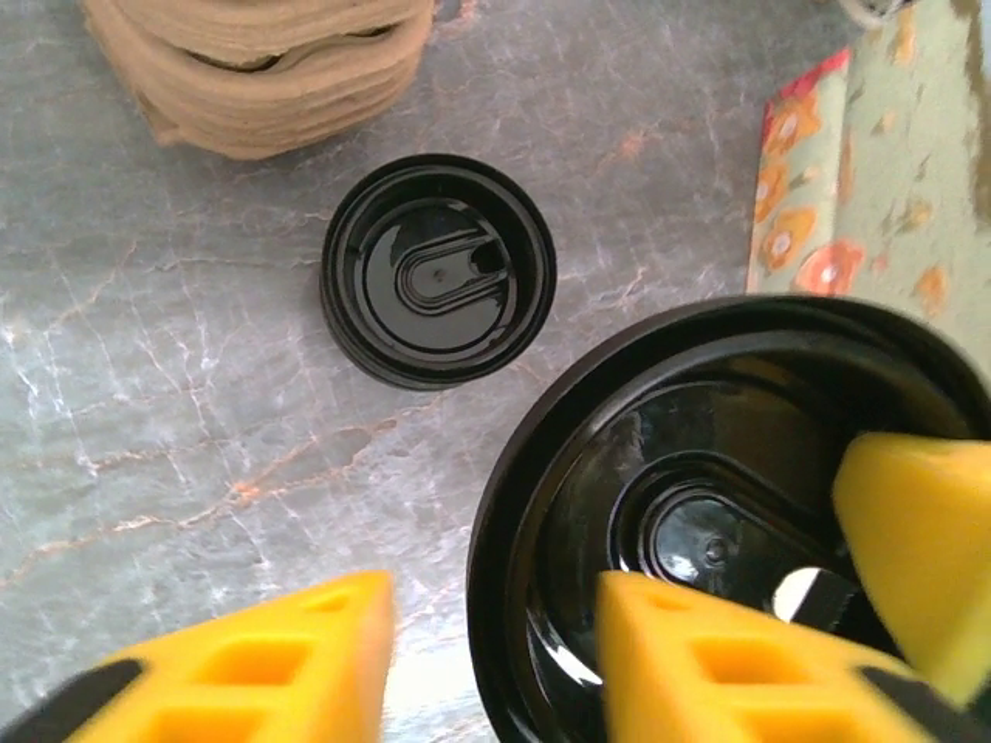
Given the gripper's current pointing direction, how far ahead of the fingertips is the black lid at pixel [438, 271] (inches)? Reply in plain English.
The black lid at pixel [438, 271]: 6.8 inches.
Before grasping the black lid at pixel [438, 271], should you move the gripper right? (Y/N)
N
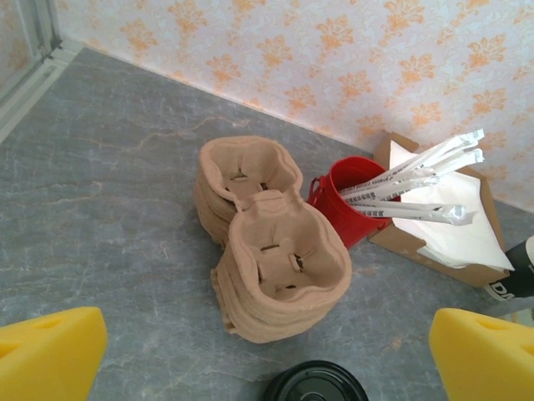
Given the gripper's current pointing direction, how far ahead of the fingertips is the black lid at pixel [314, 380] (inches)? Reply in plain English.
The black lid at pixel [314, 380]: 5.4 inches.
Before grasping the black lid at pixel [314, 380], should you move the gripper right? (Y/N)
Y
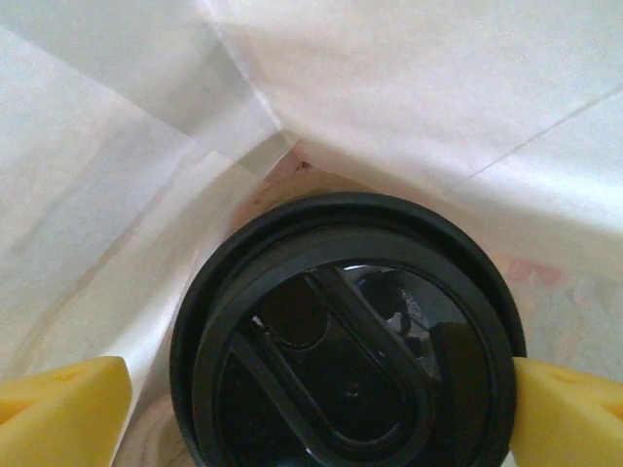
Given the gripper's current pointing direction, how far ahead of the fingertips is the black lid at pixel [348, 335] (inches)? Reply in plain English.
The black lid at pixel [348, 335]: 0.2 inches.
